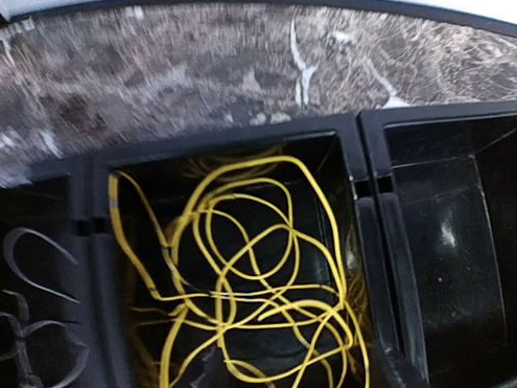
Q1. Which half of the picture (right or left) would you mask so that the black two-compartment bin @ x=471, y=181 stays visible?
A: right
B: left
A1. B

Q2. If you pull the black three-compartment tray @ x=450, y=195 toward the centre of the photo, on which side of it are you, left or right?
A: left
B: right
A2. A

Q3. The black three-compartment tray @ x=450, y=195 would end up on which side, left or right, if the picture were turned through 360°?
A: left
B: right
A3. B

